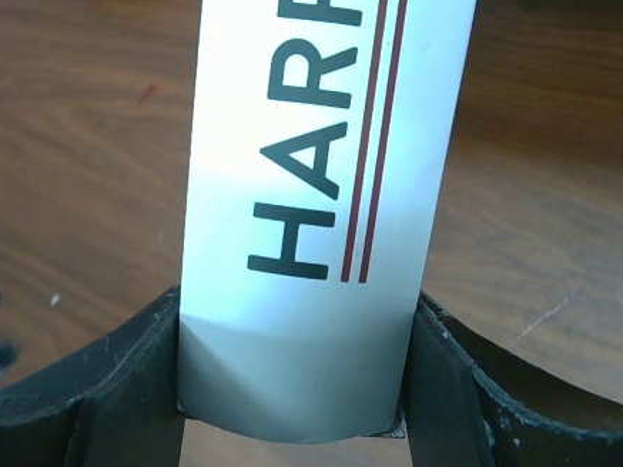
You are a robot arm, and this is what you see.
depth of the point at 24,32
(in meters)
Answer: The point at 24,32 sits about 0.52 m away.
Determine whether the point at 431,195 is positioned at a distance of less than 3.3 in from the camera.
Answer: Nope.
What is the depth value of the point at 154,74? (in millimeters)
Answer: Roughly 468 mm.
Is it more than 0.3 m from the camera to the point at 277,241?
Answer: Nope.
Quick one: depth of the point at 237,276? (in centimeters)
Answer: It's about 11 cm away.
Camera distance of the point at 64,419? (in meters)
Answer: That's 0.07 m.
